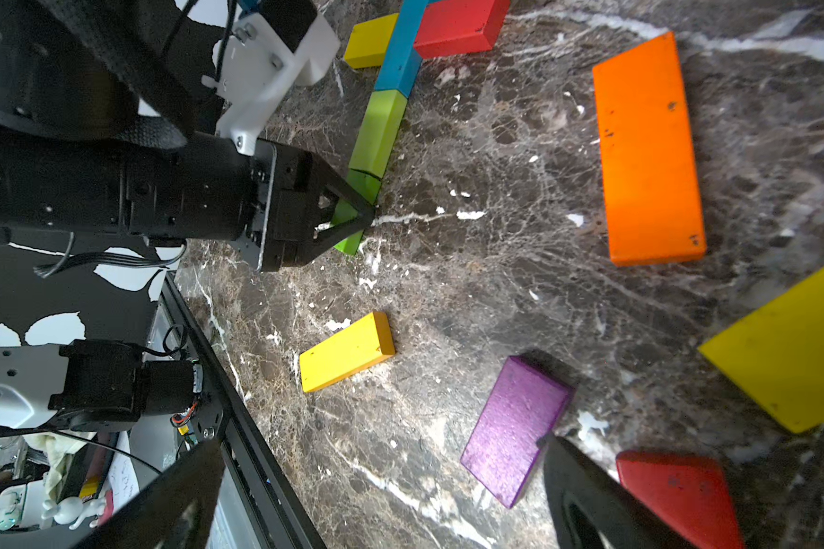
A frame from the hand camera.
range to the purple block seen at (513,428) from gripper tips	8 centimetres
gripper move toward the yellow block seen at (372,41)	1 centimetre left, 13 centimetres up, 26 centimetres forward
fingers to the red block seen at (460,21) forward along the gripper's axis	19 centimetres
L/R of the red block seen at (460,21) w.r.t. gripper	Right
